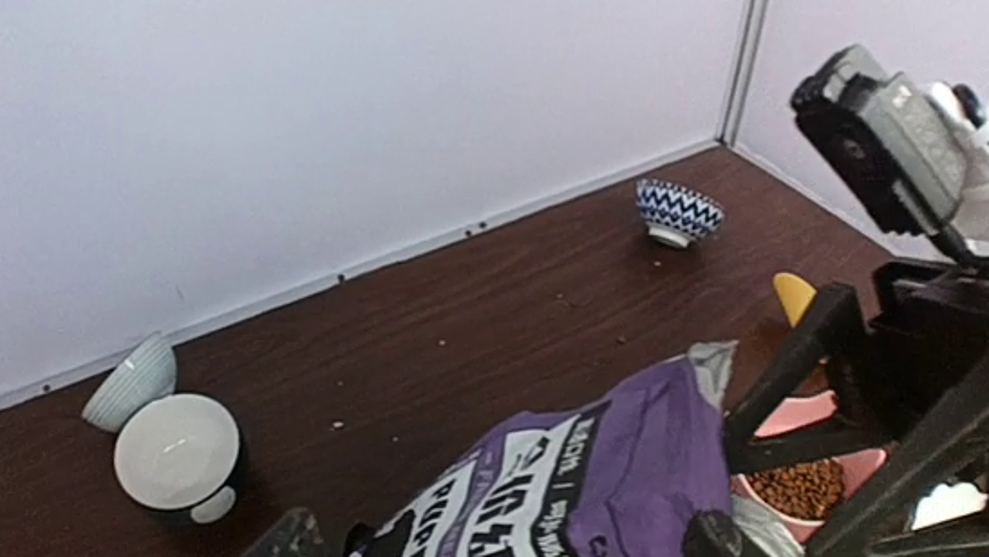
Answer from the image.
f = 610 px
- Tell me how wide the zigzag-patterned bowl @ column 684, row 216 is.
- about 10.0 centimeters
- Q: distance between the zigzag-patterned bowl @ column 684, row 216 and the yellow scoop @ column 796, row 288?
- about 15.5 centimeters
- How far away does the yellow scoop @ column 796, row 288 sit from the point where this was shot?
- about 60.0 centimeters
